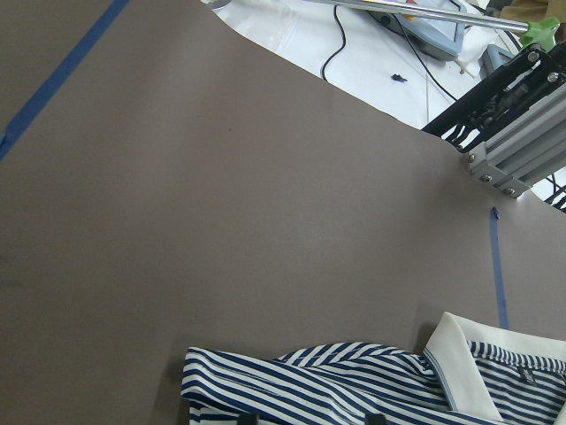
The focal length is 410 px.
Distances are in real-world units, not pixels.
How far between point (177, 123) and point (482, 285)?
0.969ft

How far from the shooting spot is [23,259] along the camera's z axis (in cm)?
22.0

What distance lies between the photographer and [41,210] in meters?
0.24

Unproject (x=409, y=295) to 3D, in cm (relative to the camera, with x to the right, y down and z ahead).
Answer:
(10.0, 6.4, 32.6)

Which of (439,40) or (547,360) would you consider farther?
(439,40)

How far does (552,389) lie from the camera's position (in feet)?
1.10

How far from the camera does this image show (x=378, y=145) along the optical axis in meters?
0.40

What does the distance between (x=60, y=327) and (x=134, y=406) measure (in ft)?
0.18

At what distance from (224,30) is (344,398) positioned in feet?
1.06

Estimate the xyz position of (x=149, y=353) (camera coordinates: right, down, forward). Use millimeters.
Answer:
(-73, 76, 225)

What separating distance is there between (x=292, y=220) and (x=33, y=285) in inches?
6.71

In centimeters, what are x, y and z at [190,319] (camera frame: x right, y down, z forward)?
(-5.5, 6.2, 24.3)

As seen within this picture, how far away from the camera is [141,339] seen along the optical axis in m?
0.23

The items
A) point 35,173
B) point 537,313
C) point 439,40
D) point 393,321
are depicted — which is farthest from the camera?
point 439,40

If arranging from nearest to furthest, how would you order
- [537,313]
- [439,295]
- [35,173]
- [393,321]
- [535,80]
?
[35,173] < [393,321] < [439,295] < [537,313] < [535,80]

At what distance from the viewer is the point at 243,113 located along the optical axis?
340 mm

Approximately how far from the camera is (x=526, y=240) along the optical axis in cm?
42.8

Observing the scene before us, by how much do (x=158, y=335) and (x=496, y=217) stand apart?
0.35 m

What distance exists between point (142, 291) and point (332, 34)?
55.1cm

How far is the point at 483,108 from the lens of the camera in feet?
1.62

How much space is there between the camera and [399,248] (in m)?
0.34

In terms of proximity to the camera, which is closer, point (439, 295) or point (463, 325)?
point (463, 325)
